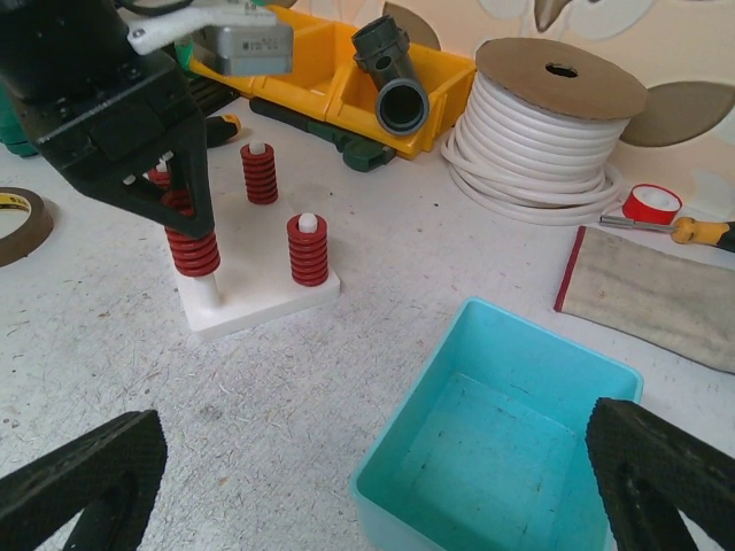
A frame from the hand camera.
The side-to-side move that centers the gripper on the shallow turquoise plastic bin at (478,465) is 2.7in to the right.
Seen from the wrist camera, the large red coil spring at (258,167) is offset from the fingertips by 4.0in to the left.
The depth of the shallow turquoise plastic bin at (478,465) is 10.8in.
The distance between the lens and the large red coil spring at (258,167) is 15.6in.
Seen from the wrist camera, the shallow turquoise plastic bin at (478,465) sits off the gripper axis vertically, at 6.2in down.
